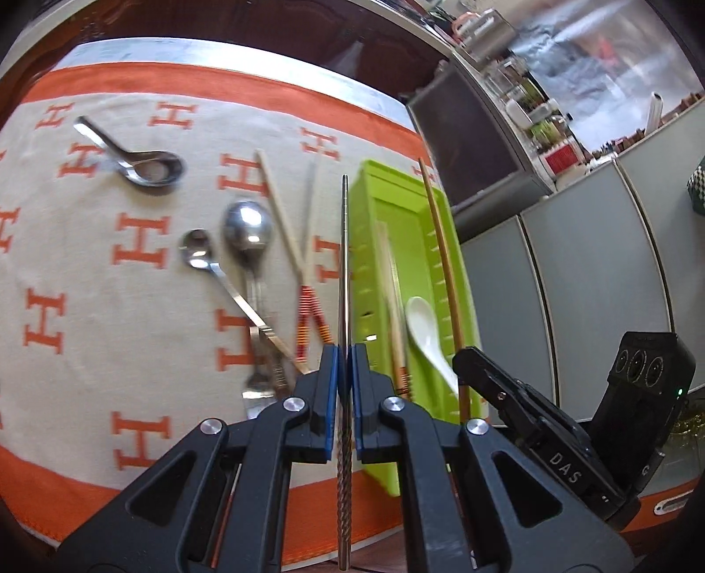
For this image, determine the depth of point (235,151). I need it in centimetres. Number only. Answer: 23.0
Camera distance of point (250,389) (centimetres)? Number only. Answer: 17.4
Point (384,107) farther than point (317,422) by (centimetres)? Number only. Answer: 34.1
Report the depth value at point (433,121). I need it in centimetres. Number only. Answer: 84.6
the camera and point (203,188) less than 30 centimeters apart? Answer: Yes
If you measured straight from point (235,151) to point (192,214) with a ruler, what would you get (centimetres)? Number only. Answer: 8.3
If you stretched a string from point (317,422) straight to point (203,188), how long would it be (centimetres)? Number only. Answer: 21.1
